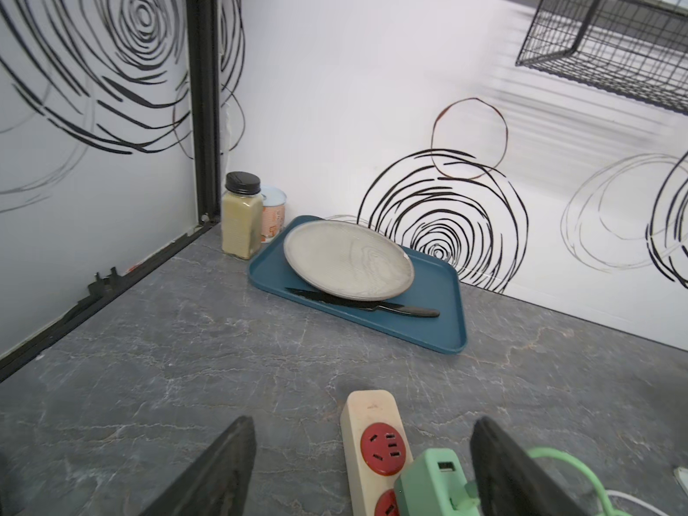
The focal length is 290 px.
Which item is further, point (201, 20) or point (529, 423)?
point (201, 20)

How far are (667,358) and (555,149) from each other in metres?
0.382

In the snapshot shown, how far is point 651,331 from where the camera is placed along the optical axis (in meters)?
0.517

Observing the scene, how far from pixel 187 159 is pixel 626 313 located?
0.827m

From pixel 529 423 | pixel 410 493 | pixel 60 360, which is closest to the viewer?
pixel 410 493

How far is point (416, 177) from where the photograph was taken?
0.501 metres

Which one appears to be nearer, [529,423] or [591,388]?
[529,423]

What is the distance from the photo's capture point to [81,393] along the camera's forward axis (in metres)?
0.248

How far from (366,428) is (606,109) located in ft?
1.709

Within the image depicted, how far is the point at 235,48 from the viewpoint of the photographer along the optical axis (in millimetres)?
473

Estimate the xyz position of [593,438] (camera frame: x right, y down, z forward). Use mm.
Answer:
(277, 188, 301)

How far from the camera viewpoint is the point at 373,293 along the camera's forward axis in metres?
0.399

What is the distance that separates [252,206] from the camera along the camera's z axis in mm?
391

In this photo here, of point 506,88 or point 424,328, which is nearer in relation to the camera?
point 424,328

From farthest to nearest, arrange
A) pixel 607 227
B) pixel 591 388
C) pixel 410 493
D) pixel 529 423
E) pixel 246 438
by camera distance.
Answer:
pixel 607 227 > pixel 591 388 > pixel 529 423 > pixel 410 493 > pixel 246 438

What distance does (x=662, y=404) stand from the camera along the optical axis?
361 mm

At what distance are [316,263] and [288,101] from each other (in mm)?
259

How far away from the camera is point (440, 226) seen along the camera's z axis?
52.7cm

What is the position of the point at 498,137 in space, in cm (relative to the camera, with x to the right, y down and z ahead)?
(24.6, -17.8, 44.7)

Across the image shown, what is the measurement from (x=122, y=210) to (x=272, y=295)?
0.219 meters

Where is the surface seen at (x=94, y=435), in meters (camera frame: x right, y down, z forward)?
(-0.181, 0.122, 0.226)

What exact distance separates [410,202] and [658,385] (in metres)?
0.449

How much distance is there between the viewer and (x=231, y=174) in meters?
0.392
